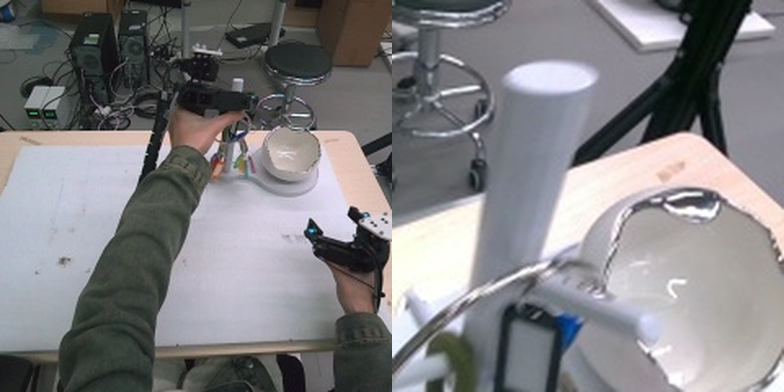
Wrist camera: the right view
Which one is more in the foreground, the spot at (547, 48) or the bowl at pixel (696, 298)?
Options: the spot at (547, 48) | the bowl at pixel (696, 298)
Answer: the bowl at pixel (696, 298)
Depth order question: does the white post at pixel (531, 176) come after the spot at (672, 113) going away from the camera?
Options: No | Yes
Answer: No
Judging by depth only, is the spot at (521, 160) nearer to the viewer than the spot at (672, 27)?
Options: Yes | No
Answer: Yes
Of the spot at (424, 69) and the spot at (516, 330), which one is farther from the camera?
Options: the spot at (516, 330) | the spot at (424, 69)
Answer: the spot at (424, 69)
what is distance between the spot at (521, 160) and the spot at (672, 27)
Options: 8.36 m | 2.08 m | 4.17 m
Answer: 2.08 m
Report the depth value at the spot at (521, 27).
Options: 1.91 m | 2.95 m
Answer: 1.91 m
